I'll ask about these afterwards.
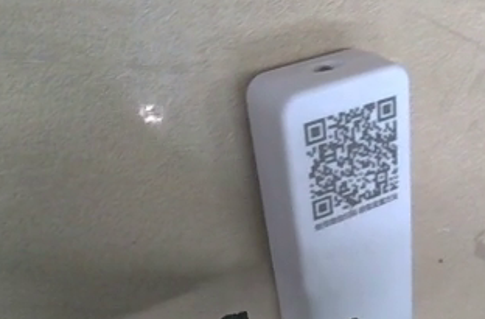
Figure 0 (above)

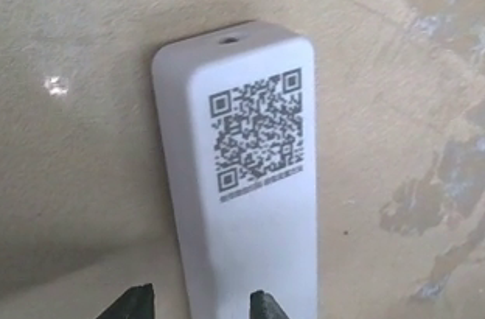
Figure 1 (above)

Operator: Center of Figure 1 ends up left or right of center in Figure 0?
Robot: Right.
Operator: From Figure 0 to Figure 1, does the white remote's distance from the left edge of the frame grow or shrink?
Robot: Shrink.
